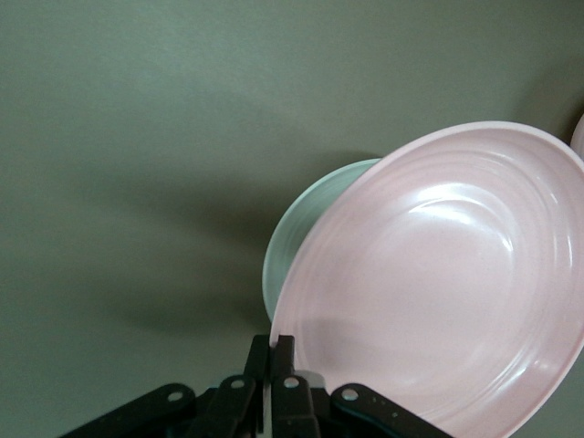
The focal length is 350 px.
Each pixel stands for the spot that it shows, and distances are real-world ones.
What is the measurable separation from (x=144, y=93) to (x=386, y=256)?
0.20 metres

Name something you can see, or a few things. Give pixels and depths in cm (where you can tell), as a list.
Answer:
- pink plate (439,274): 17.7 cm
- beige plate (297,237)

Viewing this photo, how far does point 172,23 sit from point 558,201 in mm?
259

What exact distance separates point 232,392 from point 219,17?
24.4 cm

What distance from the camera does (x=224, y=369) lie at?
0.32 metres

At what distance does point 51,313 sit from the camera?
27.9 cm

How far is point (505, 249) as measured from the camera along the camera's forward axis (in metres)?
0.18

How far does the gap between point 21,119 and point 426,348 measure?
0.30 meters

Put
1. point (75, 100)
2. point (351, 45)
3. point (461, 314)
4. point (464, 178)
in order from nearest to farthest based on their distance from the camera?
point (464, 178) < point (461, 314) < point (75, 100) < point (351, 45)

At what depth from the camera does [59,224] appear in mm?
263

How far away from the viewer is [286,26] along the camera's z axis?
0.848 ft

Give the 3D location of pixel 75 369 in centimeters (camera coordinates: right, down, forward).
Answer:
(-18.4, 12.3, 29.4)

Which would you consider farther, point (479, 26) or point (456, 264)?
point (479, 26)

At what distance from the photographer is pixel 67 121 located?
0.25 m

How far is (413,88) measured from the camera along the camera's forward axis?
28.8 centimetres

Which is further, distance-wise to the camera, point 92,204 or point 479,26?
point 479,26

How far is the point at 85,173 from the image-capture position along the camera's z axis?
258mm

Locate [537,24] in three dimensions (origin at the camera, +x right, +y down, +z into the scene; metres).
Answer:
(0.202, -0.165, 0.292)
